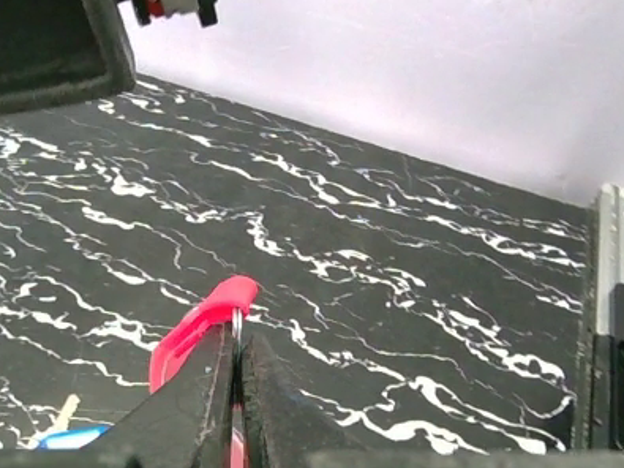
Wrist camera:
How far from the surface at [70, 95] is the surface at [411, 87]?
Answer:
~26.3 in.
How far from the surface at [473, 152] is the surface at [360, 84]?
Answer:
~6.0 in.
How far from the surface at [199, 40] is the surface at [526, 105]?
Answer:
~15.8 in.
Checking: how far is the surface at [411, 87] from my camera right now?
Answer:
~29.1 in.
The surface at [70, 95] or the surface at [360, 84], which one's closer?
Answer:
The surface at [70, 95].
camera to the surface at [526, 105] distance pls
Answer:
~27.8 in.
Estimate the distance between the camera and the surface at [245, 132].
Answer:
~27.8 in.
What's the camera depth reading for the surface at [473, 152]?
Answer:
~29.5 in.
